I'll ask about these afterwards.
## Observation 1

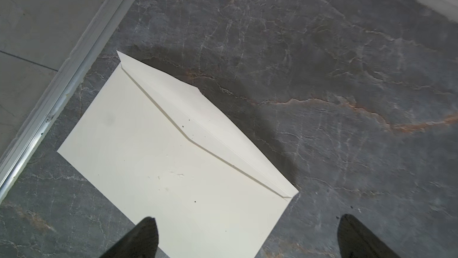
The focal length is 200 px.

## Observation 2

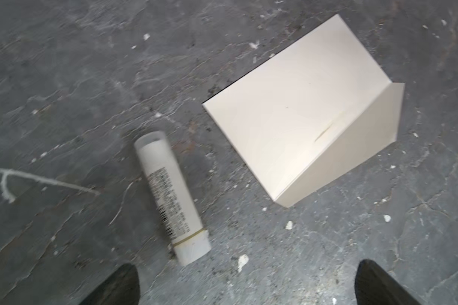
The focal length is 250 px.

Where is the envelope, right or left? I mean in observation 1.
left
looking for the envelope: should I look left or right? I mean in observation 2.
right
